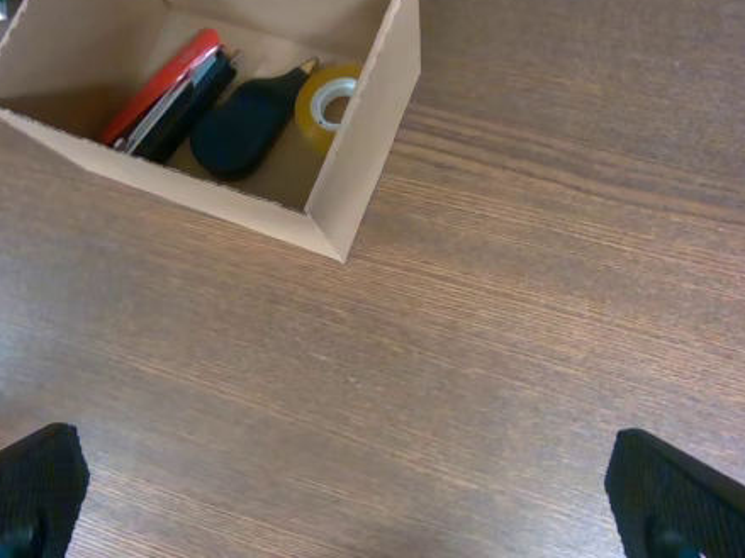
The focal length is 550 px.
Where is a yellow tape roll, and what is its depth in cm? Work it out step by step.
Position in the image: (331, 83)
Edge pixels: (307, 137), (337, 67)
Size in pixels = sqrt((337 - 307)^2 + (137 - 67)^2) = 76 px
Real size: about 4.9 cm
Distance = focal length * real size / size in pixels = 550 * 4.9 / 76 = 35.5 cm
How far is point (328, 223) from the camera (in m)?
0.271
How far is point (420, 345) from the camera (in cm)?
31.9
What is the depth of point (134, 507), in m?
0.323
